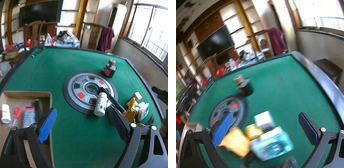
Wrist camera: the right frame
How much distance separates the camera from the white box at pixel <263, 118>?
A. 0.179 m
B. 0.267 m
A
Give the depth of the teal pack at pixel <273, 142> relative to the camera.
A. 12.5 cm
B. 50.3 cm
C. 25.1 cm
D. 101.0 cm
A
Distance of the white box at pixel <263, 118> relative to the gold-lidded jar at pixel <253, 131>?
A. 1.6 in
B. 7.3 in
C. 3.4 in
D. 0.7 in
A
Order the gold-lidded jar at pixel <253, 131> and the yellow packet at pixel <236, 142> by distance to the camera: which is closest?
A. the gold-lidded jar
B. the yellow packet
B
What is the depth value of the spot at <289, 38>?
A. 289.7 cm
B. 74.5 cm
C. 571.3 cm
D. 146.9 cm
D
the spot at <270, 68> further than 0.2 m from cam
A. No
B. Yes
B
